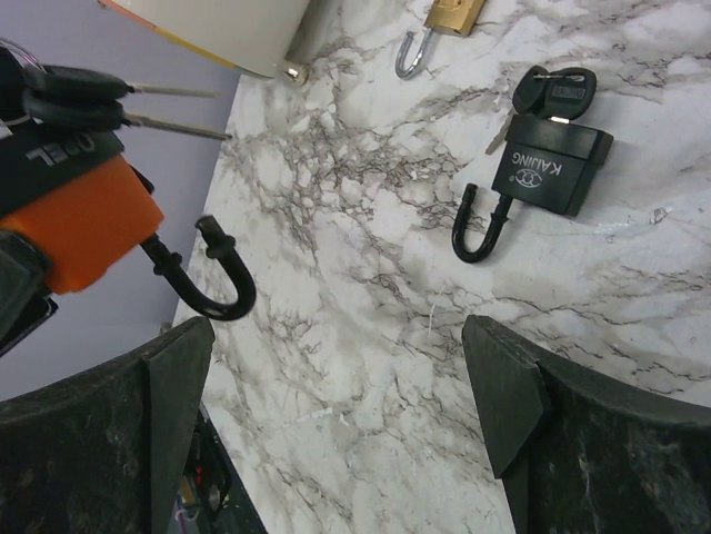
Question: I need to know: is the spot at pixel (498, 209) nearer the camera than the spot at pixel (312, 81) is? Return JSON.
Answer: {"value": true}

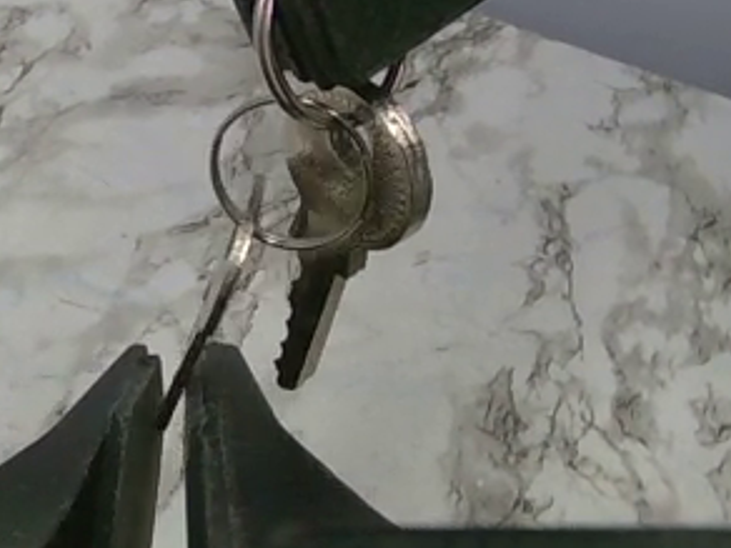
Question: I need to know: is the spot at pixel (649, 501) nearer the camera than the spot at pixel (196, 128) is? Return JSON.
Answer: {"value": true}

